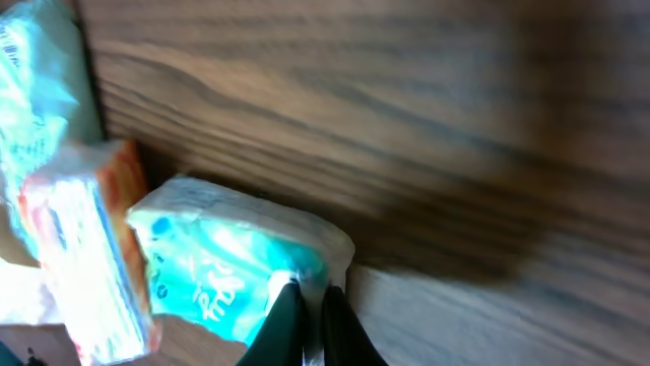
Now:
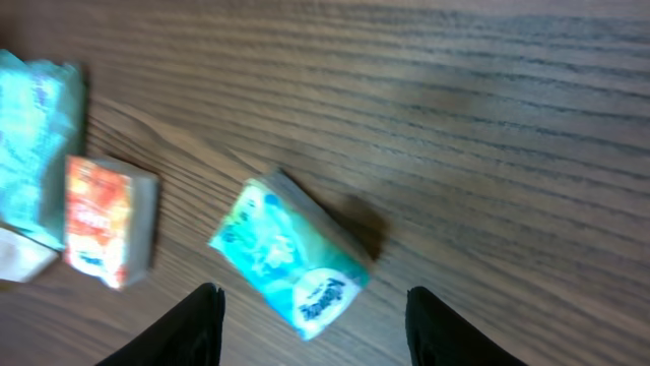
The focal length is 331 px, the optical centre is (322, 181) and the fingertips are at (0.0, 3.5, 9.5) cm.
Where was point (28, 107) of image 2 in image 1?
[12, 81]
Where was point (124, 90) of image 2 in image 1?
[132, 18]
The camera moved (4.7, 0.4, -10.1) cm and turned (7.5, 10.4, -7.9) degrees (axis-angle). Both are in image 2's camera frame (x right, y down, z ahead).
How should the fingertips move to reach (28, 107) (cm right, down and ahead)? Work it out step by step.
Match in image 1: (12, 81)
Lens distortion: small
Corrected for the turn = (12, 81) rotated by (-7.5, -10.4, 7.9) degrees = (-88, 58)
Shift in x = -88 - 28 = -116 px
Pixels from centre = -88 - 322 = -410 px
Depth = (focal length * move right - pixels from centre * move ahead) / shift = (331 * 4.7 - (-410) * (-10.1)) / (-116) = (1555.7 - 4141) / (-116) = -2585.3 / (-116) = 22.3 cm
Right of the camera ≈ -20.1 cm
Down from the camera ≈ -5.1 cm
From the fingertips = (right, down, depth) - fingertips = (-20.1, -5.1, 22.3) - (0.0, 3.5, 9.5) = (-20.1, -8.6, 12.8) cm
Between the fingers? no
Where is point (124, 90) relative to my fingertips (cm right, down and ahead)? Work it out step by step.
Match in image 1: (132, 18)
Lens distortion: small
Corrected for the turn = (132, 18) rotated by (-7.5, -10.4, 7.9) degrees = (82, 23)
Shift in y = 23 - 90 = -67 px
Pixels from centre = 23 - 181 = -158 px
Depth = (focal length * move down - pixels from centre * move ahead) / shift = (331 * 0.4 - (-158) * (-10.1)) / (-67) = (132.4 - 1595.8) / (-67) = -1463.4 / (-67) = 21.8 cm
Right of the camera = (x - centre x) * depth / focal length = (124 - 322) * 21.8 / 331 = -13.0 cm
Down from the camera = (y - centre y) * depth / focal length = (90 - 181) * 21.8 / 331 = -6.0 cm
From the fingertips = (right, down, depth) - fingertips = (-13.0, -6.0, 21.8) - (0.0, 3.5, 9.5) = (-13.0, -9.5, 12.3) cm
Between the fingers? no
